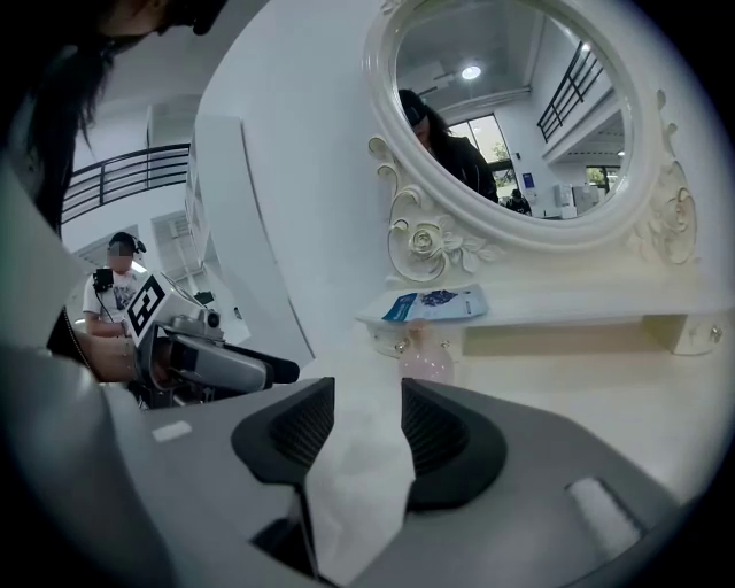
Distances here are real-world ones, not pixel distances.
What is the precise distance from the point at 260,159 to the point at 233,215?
11.18 inches

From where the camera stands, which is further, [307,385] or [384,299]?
[384,299]

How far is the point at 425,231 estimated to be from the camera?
29.5 cm

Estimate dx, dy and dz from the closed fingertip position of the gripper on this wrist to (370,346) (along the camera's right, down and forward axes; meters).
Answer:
(0.012, 0.069, 0.269)

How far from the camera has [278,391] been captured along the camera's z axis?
0.080 m

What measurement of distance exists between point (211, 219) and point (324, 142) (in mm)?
575

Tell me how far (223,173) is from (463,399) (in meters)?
1.053

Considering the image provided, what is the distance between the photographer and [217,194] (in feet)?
1.850

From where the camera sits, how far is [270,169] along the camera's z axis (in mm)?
578

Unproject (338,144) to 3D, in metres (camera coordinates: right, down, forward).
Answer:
(-0.079, -0.386, 0.372)

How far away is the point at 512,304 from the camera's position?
199 millimetres

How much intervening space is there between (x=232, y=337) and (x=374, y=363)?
0.840m

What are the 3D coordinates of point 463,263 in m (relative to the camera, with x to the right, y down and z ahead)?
(0.173, -0.051, 0.292)

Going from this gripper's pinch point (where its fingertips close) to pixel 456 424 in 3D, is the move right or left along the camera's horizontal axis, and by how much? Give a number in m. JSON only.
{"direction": "right", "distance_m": 0.042}

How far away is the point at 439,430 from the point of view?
6.4 cm

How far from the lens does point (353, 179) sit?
0.397 metres

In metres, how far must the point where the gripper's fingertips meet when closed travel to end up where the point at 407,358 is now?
0.143

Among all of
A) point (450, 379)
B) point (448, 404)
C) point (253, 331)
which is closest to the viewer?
point (448, 404)

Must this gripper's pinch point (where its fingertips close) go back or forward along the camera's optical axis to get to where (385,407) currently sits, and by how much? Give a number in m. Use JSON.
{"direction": "forward", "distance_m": 0.113}

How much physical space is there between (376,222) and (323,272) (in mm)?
285

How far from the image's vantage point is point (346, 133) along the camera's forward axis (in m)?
0.347

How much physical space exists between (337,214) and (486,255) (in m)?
0.396

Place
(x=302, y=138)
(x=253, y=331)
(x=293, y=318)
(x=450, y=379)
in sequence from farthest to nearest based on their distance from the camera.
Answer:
(x=293, y=318) → (x=253, y=331) → (x=302, y=138) → (x=450, y=379)

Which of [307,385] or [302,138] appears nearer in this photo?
[307,385]

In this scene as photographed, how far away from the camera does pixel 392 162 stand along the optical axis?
0.930 ft

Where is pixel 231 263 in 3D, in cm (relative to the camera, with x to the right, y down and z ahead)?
(-58.7, -11.9, 62.9)

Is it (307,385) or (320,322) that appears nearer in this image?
(307,385)
